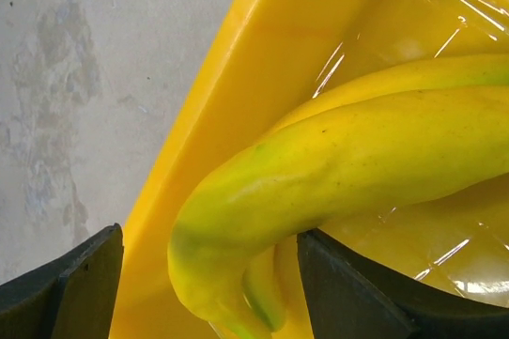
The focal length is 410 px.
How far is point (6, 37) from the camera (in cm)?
37.4
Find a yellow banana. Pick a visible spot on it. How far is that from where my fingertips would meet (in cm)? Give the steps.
Where the fingertips would meet: pixel (209, 230), depth ~ 14.8 cm
Yellow banana: pixel (399, 147), depth ~ 10.4 cm
Forward = object depth - fingertip depth = 10.4 - 14.8 = -4.4 cm
Right of the fingertips ~ 4.9 cm
Down from the fingertips ~ -2.9 cm
Distance = sqrt(forward**2 + right**2 + down**2) = sqrt((-4.4)**2 + 4.9**2 + (-2.9)**2) = 7.2 cm
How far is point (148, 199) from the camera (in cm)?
18.1
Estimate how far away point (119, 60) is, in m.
0.272
